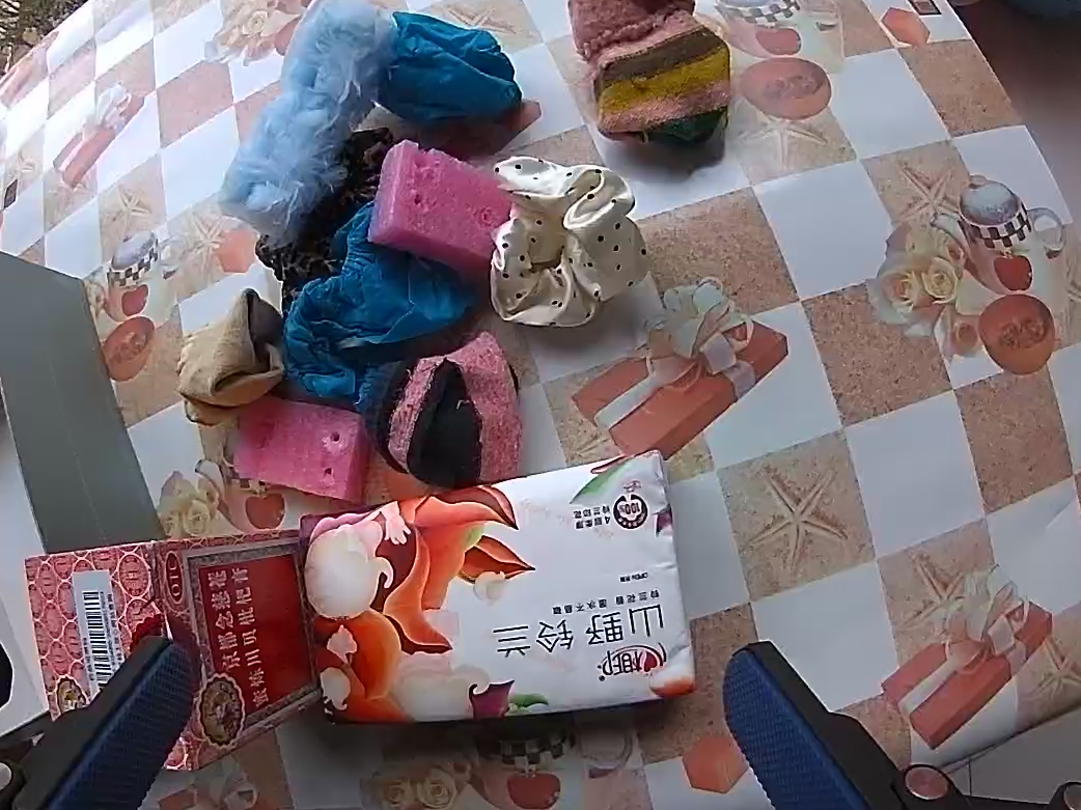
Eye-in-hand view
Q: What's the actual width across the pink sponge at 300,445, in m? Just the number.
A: 0.043
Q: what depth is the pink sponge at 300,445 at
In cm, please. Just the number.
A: 31.1
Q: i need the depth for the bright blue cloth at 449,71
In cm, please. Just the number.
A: 27.0
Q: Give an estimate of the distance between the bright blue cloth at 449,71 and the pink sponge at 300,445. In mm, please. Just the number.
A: 201
